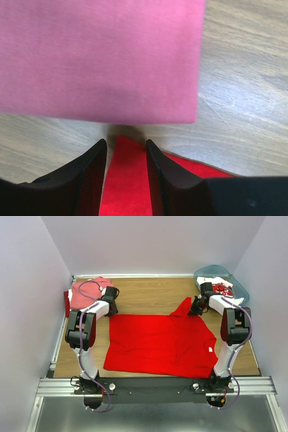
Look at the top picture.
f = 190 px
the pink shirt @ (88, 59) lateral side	left
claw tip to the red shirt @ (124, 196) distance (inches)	2.1
